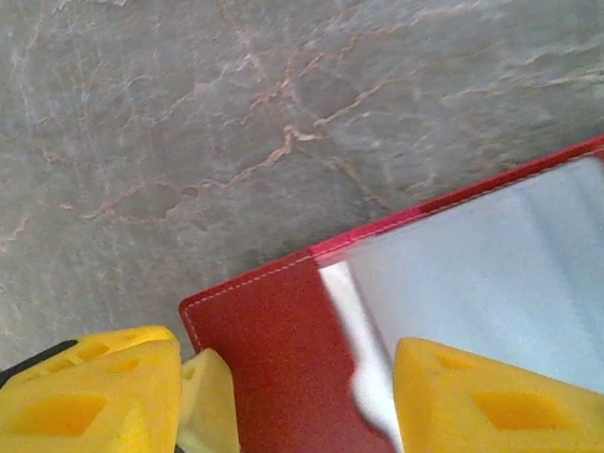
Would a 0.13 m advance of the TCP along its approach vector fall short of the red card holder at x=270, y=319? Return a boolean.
false
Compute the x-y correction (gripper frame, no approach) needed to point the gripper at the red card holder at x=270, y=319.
left by 0.005 m, down by 0.043 m
